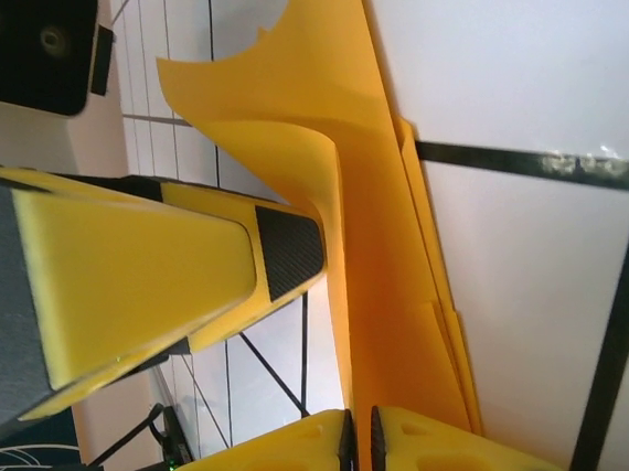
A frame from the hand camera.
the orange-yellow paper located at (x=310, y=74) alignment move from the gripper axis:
1.4 centimetres to the left / 6.7 centimetres up
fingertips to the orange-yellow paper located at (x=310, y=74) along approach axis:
6.1 centimetres
